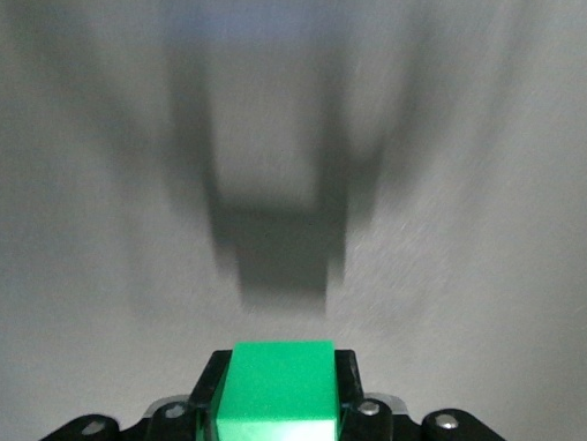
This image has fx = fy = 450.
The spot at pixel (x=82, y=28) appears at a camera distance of 14.1 cm.
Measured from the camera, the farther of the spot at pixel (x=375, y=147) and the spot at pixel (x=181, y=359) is the spot at pixel (x=181, y=359).
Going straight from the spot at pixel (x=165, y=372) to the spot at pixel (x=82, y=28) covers 15.6 cm.
